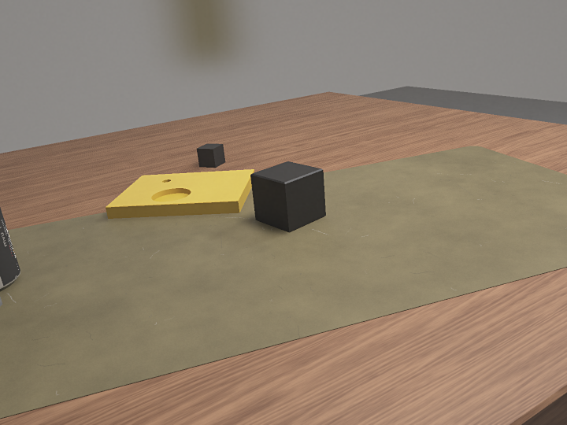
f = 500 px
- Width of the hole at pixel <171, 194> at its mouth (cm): 4.2 cm
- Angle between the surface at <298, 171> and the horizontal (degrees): 0°
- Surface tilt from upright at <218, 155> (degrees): 0°
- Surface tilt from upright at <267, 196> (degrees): 0°
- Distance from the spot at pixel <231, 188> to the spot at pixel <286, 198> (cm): 11.9 cm
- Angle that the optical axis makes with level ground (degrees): 22°
